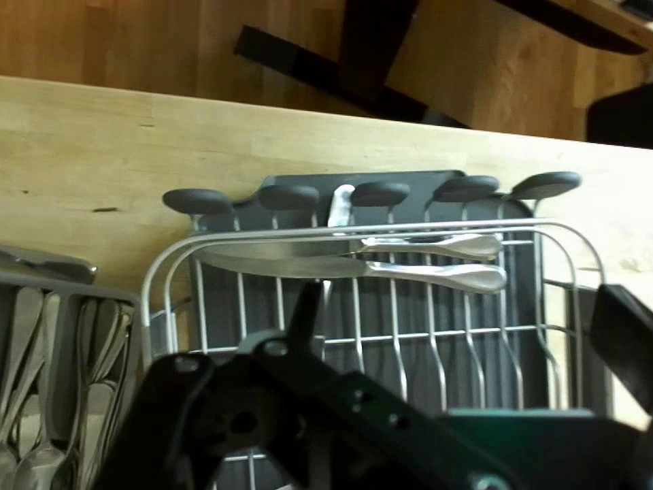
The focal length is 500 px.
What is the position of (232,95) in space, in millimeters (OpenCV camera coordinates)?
(-243, -392, 1331)

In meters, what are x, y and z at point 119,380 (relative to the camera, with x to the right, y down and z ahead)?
(-0.174, 0.115, 0.436)

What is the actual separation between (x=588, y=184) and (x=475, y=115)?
0.953m

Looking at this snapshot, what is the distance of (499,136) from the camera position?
0.453 m

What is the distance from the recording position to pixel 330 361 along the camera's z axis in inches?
16.47

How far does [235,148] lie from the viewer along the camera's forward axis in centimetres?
45.0

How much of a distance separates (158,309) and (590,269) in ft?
1.242

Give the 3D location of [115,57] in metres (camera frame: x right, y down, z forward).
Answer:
(-0.542, -0.484, 1.333)

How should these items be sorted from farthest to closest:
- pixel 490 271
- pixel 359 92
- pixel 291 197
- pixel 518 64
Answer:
1. pixel 518 64
2. pixel 359 92
3. pixel 490 271
4. pixel 291 197

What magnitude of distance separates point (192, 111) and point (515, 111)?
112.8cm

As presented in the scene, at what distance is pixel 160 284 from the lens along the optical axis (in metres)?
0.452

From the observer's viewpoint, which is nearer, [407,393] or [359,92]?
[407,393]

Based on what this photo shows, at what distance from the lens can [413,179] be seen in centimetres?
43.2

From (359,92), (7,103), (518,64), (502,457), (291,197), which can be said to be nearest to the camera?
(502,457)

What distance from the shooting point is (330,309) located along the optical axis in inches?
16.30

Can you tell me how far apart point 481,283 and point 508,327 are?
0.050 metres

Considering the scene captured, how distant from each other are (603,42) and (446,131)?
0.225 metres

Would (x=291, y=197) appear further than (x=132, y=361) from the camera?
No

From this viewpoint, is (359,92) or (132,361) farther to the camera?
(359,92)

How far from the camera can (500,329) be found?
0.414 m

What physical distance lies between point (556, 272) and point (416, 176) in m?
0.145

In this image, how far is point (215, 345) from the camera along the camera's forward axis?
41.7cm

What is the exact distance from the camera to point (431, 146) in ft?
1.481
